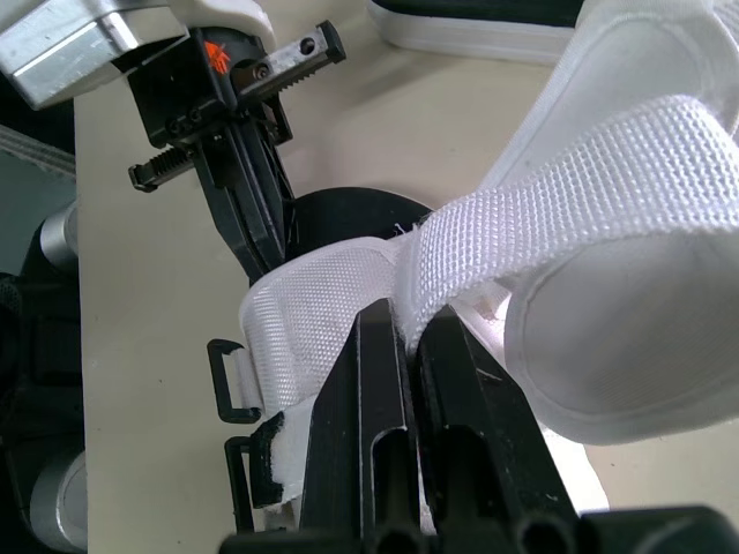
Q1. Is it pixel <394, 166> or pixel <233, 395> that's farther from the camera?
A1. Pixel <394, 166>.

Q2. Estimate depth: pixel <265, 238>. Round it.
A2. About 17 cm.

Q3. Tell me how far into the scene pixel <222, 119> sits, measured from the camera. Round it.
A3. About 16 cm.

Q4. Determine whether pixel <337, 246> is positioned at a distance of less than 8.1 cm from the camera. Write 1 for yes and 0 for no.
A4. 0

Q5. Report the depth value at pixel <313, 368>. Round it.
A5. About 14 cm.

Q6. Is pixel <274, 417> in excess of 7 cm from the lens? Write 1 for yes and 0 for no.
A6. 1

